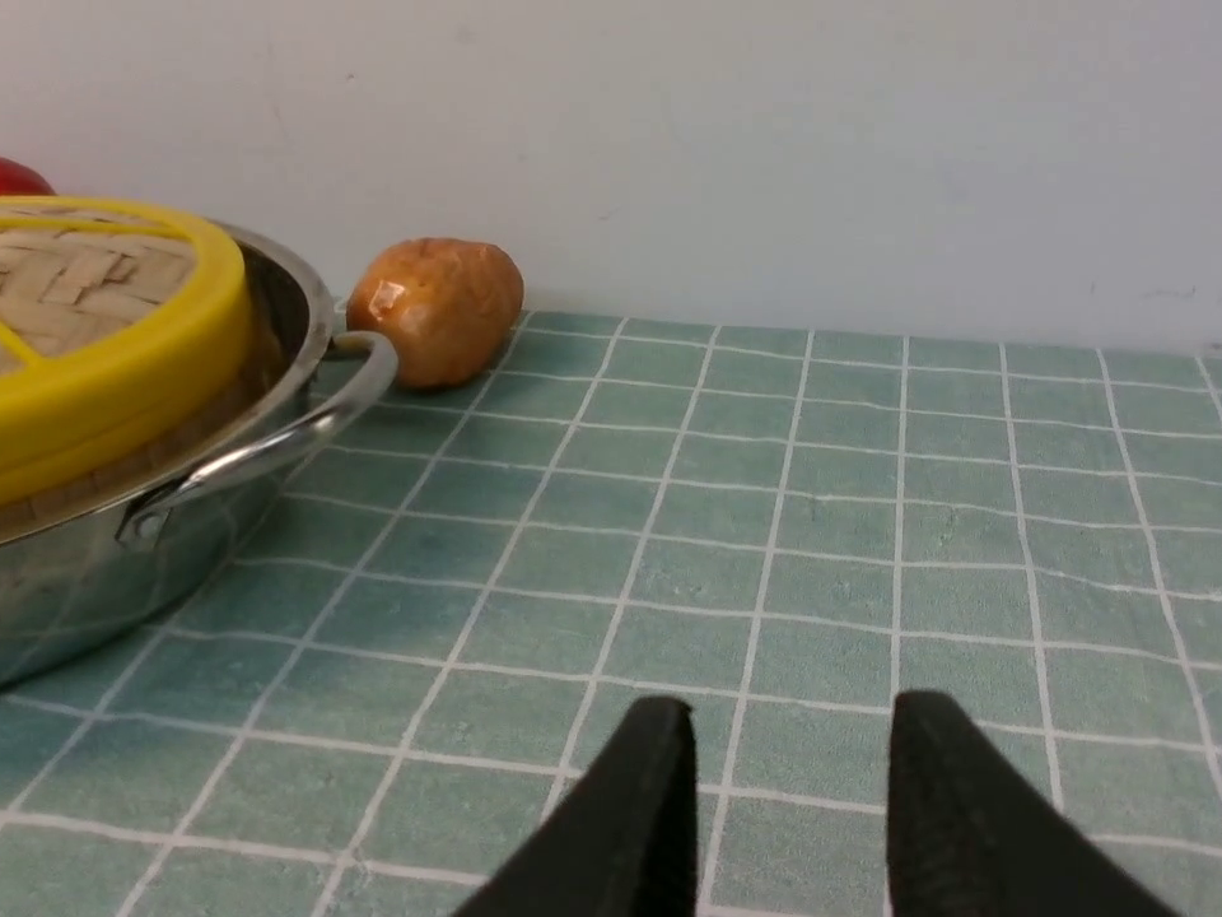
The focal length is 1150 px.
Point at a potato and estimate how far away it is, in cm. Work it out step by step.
Location: (434, 297)
Edge pixels: (390, 247), (489, 362)
Size in the image = √((489 − 390)² + (362 − 247)²) = 152 px
Real size ≈ 6.0 cm
Distance from the camera = focal length × real size / size in the image = 1150 × 6.0 / 152 = 45.4 cm
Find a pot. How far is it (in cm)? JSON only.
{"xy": [38, 594], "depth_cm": 30.5}
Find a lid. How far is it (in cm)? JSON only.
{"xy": [33, 373], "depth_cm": 29.6}
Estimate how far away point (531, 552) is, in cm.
39.7
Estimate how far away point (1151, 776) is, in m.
0.315
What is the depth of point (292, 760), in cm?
31.3
